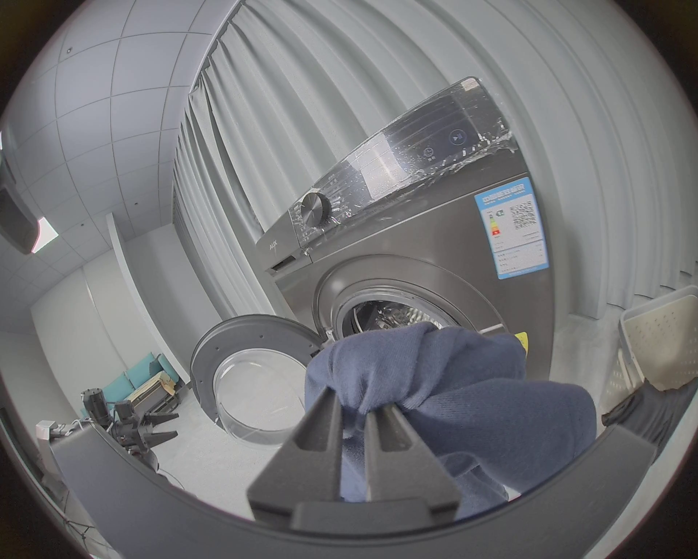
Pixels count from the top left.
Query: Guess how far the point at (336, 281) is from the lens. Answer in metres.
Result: about 0.402 metres
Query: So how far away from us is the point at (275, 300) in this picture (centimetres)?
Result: about 144.1 centimetres
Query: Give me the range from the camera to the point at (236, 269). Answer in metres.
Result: about 1.540 metres
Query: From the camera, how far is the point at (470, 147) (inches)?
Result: about 6.1 inches
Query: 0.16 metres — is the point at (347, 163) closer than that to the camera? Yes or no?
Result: no
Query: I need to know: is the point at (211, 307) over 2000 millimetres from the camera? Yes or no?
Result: yes
